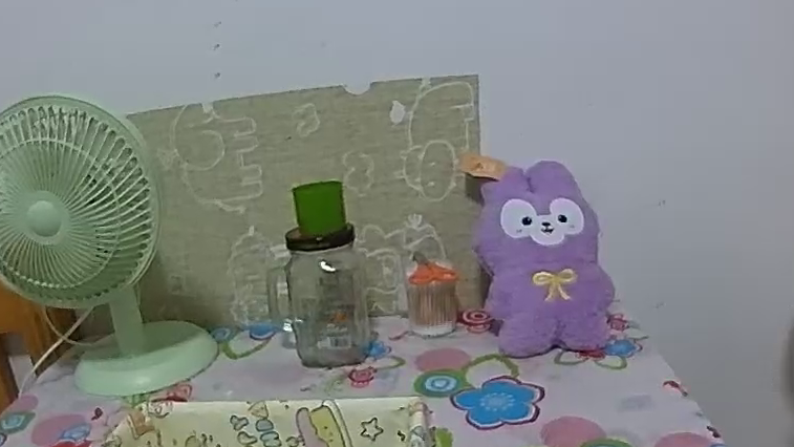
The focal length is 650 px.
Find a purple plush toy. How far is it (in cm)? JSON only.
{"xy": [538, 236], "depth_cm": 65.6}
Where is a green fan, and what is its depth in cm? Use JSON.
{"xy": [60, 189], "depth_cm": 54.4}
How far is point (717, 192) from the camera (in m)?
0.729
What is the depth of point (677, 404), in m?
0.521
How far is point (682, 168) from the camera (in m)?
0.723
